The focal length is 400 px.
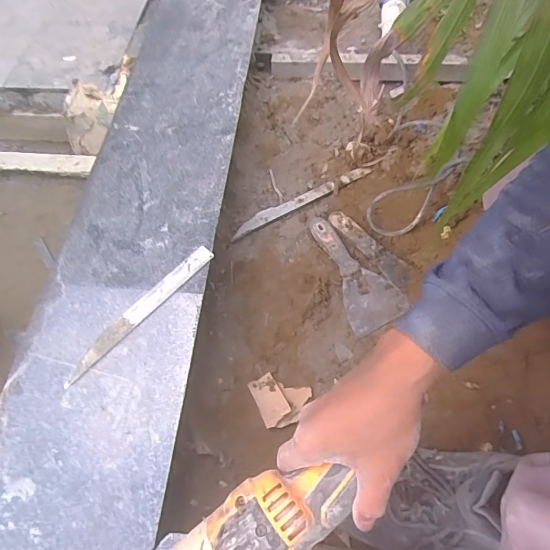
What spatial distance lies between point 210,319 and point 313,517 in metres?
0.358

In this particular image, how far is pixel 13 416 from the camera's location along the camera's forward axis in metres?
0.452

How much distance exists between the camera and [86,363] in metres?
0.474

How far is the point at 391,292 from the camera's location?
615mm

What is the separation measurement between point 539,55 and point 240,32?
2.441ft

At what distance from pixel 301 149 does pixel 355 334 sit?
36.1cm

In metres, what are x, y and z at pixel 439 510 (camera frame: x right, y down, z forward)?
(0.167, 0.240, 0.411)

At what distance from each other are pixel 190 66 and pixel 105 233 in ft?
1.205

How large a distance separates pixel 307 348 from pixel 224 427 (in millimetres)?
161

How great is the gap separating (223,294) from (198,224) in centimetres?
11.8

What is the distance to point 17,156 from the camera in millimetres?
2084

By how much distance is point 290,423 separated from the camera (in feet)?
1.801

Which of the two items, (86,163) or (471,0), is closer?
(471,0)

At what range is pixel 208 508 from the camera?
20.11 inches

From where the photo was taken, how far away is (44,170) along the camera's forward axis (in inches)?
83.39

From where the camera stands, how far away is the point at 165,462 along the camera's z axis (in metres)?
0.421

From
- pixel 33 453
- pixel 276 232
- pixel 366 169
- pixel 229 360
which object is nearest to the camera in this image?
pixel 33 453

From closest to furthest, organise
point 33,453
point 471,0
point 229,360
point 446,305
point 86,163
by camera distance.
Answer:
point 471,0 → point 446,305 → point 33,453 → point 229,360 → point 86,163

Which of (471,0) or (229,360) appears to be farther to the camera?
(229,360)

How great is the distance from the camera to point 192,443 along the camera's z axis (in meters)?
0.539

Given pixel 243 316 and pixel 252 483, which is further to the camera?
pixel 243 316

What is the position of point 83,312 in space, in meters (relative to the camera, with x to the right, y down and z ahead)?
(-0.242, 0.047, 0.510)

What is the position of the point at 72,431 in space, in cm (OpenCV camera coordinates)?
(-22.1, 17.1, 44.2)
